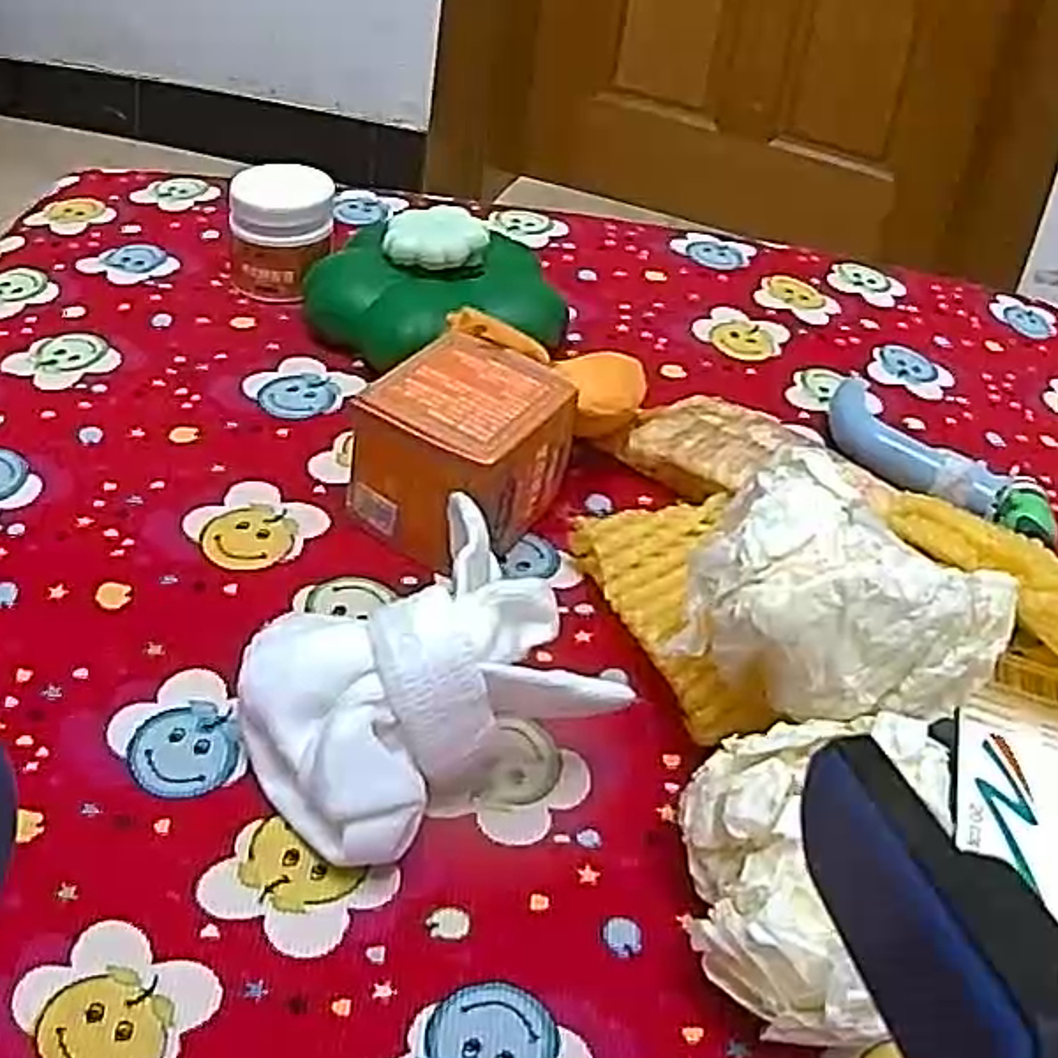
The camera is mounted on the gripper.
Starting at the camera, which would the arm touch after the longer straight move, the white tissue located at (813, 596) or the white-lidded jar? The white-lidded jar.
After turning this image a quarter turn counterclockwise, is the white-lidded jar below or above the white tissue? Below.
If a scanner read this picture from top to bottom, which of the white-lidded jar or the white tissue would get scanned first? The white-lidded jar.
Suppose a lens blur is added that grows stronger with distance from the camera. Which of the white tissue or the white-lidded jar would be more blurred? The white-lidded jar.
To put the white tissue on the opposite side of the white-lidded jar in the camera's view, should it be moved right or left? Left.
